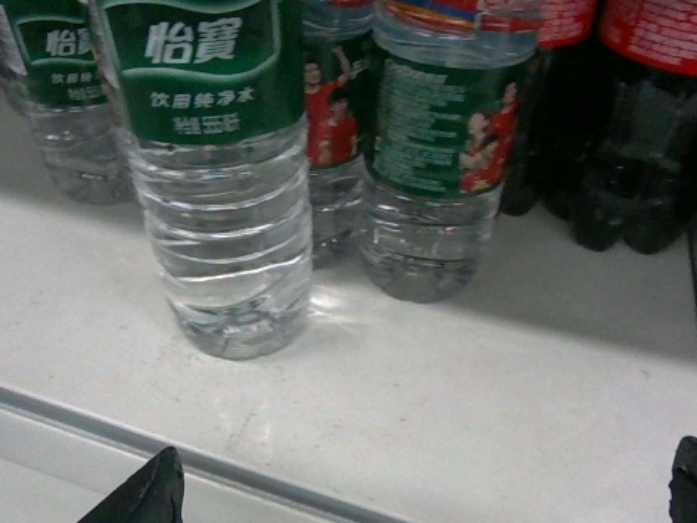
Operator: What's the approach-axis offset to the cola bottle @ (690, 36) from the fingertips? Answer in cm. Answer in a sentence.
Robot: The along-axis distance from the fingertips to the cola bottle @ (690, 36) works out to 18.7 centimetres.
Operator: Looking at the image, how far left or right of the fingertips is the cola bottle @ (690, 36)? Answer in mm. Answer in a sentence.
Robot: To line the gripper up with the cola bottle @ (690, 36), it needs to move 116 millimetres to the right.
